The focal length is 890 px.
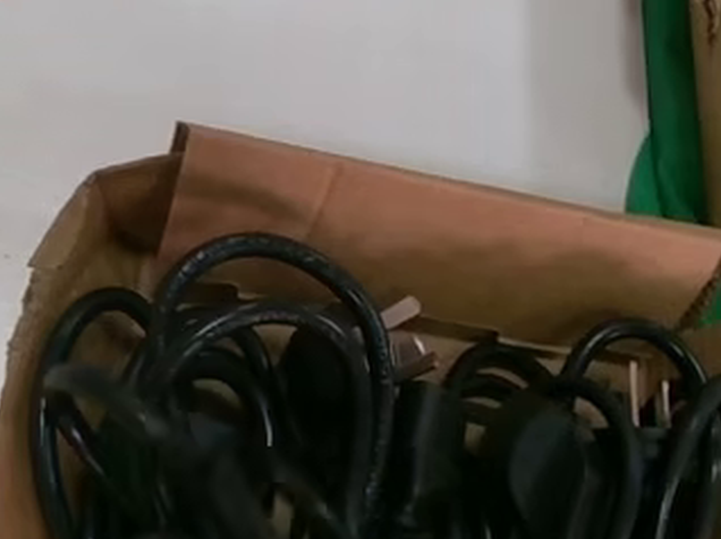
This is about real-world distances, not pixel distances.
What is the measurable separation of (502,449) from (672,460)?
4.7cm

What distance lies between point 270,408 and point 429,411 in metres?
0.044

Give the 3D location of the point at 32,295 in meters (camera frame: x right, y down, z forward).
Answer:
(-0.085, 0.007, 0.222)

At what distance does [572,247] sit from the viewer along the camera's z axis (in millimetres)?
275

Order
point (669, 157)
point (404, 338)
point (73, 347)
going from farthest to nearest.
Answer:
1. point (669, 157)
2. point (404, 338)
3. point (73, 347)

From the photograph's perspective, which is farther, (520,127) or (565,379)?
(520,127)

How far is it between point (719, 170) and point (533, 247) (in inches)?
3.93

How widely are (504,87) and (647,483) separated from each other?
16.4 centimetres

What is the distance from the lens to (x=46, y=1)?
1.005 ft

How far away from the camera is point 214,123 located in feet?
1.008

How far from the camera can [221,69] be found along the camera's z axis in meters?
0.317

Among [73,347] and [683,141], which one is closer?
[73,347]

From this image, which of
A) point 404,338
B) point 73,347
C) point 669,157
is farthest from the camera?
point 669,157

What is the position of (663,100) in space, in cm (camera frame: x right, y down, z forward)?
(11.9, -6.7, 36.8)

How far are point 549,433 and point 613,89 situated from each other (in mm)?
174

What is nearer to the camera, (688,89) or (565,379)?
(565,379)

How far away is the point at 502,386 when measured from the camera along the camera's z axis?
0.943 feet

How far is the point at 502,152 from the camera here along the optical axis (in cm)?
34.0

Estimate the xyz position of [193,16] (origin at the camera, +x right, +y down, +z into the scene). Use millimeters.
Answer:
(-62, -93, 322)

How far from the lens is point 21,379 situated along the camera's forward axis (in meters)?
0.215

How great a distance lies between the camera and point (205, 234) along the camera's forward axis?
253mm

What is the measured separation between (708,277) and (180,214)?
16.6 centimetres

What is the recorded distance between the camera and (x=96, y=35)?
0.307m
